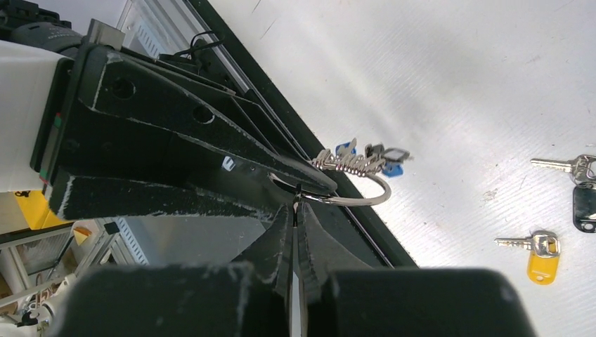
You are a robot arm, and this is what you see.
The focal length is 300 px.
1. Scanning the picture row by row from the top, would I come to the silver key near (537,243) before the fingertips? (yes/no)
no
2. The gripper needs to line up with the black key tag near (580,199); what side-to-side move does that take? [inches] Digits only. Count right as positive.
10.5
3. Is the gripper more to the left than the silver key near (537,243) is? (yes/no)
yes
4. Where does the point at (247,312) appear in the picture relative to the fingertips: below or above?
below
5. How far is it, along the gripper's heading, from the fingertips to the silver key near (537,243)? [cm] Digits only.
5.5
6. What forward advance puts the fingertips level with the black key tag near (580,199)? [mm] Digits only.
78
